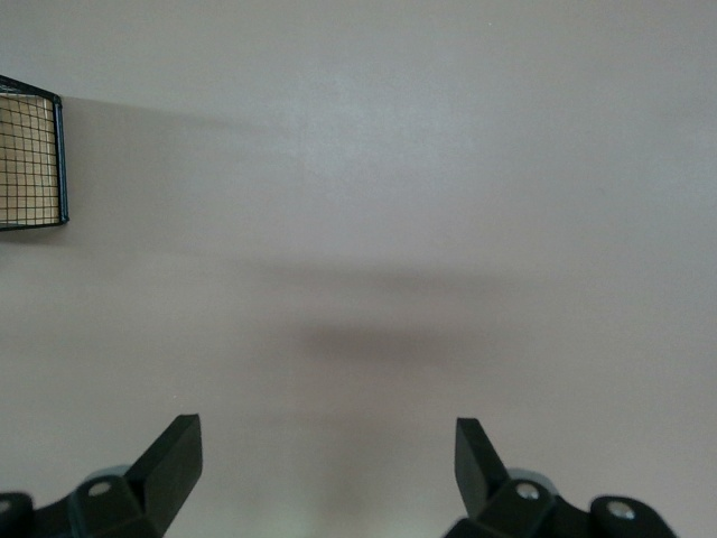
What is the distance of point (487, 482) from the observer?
4.50 inches

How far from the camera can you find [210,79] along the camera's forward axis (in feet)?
1.702

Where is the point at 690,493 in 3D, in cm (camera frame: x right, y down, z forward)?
(46.4, 31.4, 60.6)

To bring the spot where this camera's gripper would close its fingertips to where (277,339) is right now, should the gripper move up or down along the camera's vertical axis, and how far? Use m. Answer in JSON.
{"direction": "down", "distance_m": 0.031}

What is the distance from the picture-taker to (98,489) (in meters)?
0.105

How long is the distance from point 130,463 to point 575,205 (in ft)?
2.293

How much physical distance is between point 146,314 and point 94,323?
73 mm

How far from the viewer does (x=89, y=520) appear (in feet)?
0.314

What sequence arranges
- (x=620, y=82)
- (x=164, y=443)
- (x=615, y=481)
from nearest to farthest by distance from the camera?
(x=164, y=443) → (x=620, y=82) → (x=615, y=481)

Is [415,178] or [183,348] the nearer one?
[415,178]

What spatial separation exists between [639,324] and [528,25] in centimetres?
40.0

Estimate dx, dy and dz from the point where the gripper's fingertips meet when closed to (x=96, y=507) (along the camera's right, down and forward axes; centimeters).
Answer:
(-5.0, -0.5, -6.4)

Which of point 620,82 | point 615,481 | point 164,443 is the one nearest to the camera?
point 164,443

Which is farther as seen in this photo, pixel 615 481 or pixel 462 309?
pixel 615 481

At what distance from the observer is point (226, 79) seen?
0.519m

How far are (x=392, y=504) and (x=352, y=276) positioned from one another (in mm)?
339

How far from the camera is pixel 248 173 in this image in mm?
538

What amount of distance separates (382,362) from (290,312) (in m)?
0.139

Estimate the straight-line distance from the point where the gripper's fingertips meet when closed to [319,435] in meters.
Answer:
0.470

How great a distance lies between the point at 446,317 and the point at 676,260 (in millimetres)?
301

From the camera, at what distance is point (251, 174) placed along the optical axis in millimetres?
538

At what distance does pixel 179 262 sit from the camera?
56.0 centimetres

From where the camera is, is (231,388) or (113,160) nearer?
(113,160)

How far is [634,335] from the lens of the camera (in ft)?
1.859

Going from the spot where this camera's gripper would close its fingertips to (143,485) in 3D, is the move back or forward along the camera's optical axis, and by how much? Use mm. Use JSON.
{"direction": "back", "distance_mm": 51}

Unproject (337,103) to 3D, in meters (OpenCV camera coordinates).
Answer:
(-0.028, -0.201, 0.521)

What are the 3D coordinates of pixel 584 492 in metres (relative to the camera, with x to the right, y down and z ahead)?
(0.316, 0.315, 0.609)
